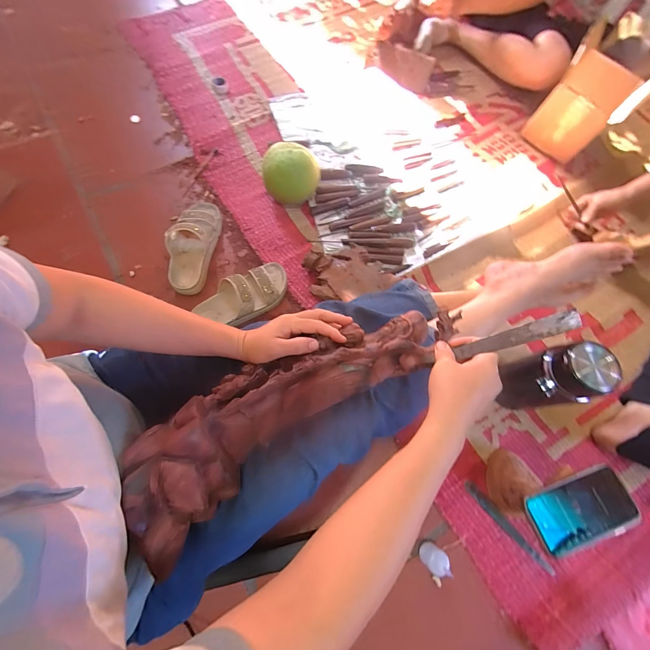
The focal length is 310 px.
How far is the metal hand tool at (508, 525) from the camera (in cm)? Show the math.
Edges: (465, 483), (553, 575)
Actual span parallel to the image plane ≈ 24.0 cm
Apparent span = √((553 - 465)² + (575 - 483)²) = 127 px
Depth = focal length · actual span / apparent span = 310 · 24.0 / 127 = 58.6 cm
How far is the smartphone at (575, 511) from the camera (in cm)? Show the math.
Edges: (536, 532), (627, 491)
Actual span parallel to the image plane ≈ 13.8 cm
Apparent span = √((627 - 536)² + (532 - 491)²) = 100 px
Depth = focal length · actual span / apparent span = 310 · 13.8 / 100 = 42.8 cm
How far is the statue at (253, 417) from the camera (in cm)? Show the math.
Edges: (130, 545), (419, 311)
Actual span parallel to the image plane ≈ 47.0 cm
Apparent span = √((419 - 130)² + (545 - 311)²) = 372 px
Depth = focal length · actual span / apparent span = 310 · 47.0 / 372 = 39.2 cm
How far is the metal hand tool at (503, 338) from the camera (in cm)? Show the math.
Edges: (423, 361), (580, 318)
Actual span parallel to the image plane ≈ 18.7 cm
Apparent span = √((580 - 423)² + (361 - 318)²) = 163 px
Depth = focal length · actual span / apparent span = 310 · 18.7 / 163 = 35.6 cm
